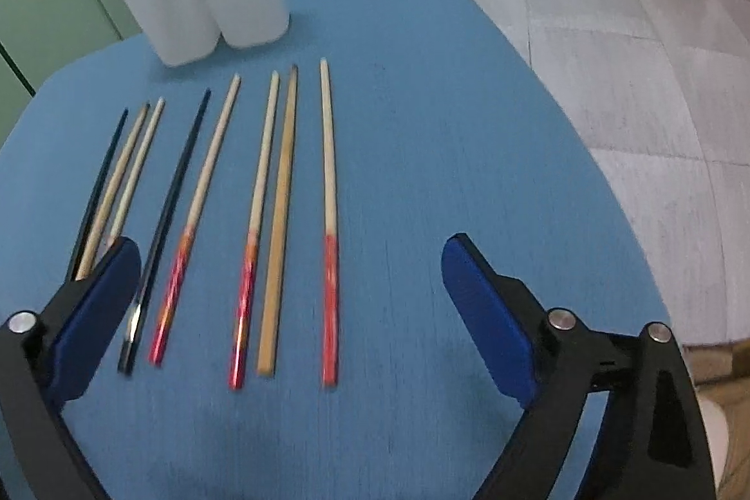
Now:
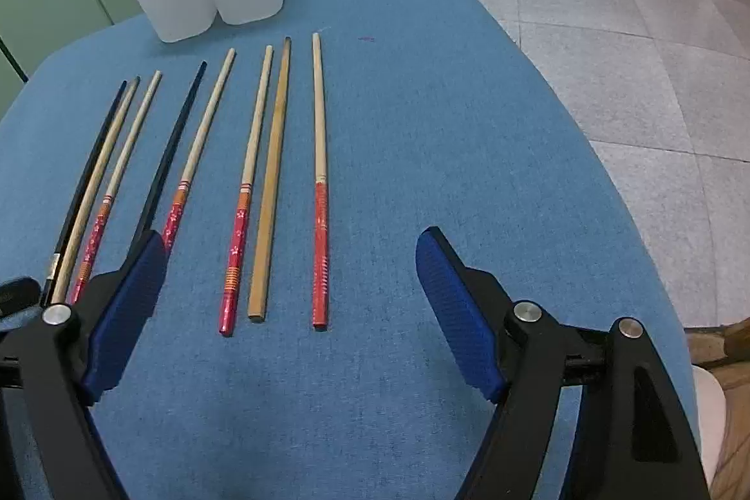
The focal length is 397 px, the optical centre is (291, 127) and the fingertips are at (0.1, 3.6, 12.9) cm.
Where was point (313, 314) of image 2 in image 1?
[324, 370]
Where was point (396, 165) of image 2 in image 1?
[407, 201]
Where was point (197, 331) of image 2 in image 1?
[209, 382]
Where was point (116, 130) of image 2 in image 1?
[119, 164]
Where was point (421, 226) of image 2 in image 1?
[434, 257]
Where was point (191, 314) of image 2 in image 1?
[202, 366]
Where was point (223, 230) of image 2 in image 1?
[230, 281]
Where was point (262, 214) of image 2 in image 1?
[270, 266]
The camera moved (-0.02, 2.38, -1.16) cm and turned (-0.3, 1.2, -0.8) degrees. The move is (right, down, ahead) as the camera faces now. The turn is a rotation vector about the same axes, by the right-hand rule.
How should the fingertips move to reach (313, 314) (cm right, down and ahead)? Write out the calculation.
Same point in image 1: (324, 370)
Lens distortion: too large to triangulate
Depth by eye ≈ 16.2 cm
Right of the camera ≈ 1.0 cm
Down from the camera ≈ 8.3 cm
Offset = (right, down, depth) - fingertips = (1.0, 8.3, 16.2) - (0.1, 3.6, 12.9) = (0.9, 4.7, 3.3) cm
If I closed now, would that point be between the fingertips? no
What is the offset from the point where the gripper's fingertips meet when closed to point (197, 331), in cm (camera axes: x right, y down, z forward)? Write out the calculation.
Same point in image 1: (209, 382)
Lens distortion: too large to triangulate
Depth by eye ≈ 17.2 cm
Right of the camera ≈ -4.6 cm
Down from the camera ≈ 10.0 cm
Offset = (right, down, depth) - fingertips = (-4.6, 10.0, 17.2) - (0.1, 3.6, 12.9) = (-4.7, 6.4, 4.3) cm
If I closed now, would that point be between the fingertips? no
